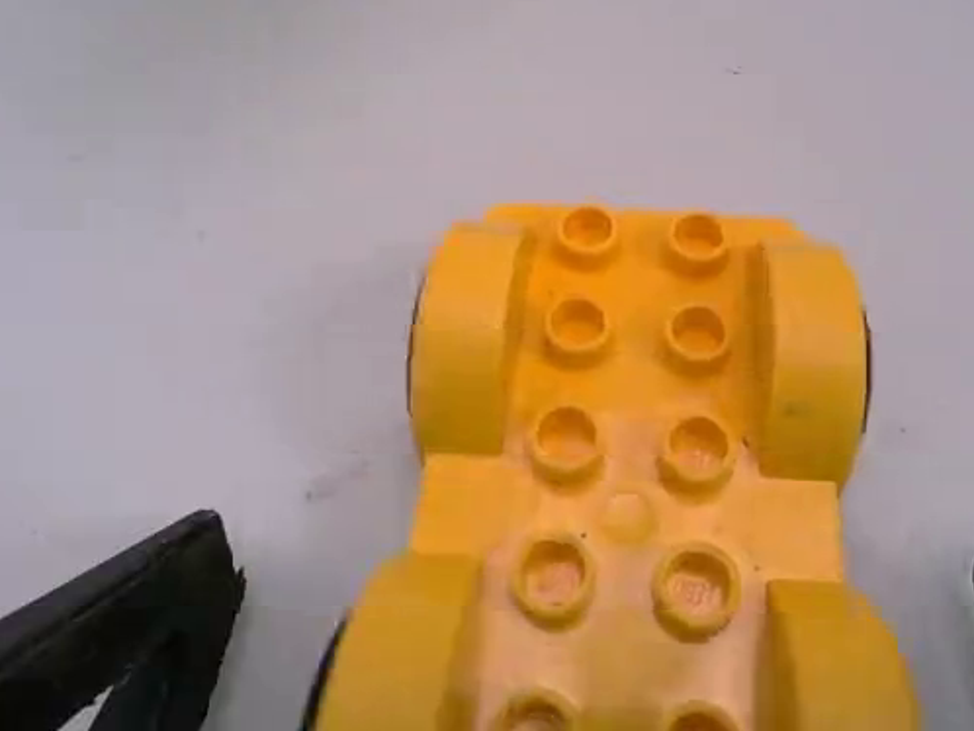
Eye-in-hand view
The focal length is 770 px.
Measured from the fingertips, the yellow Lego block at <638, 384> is 0.021 meters away.
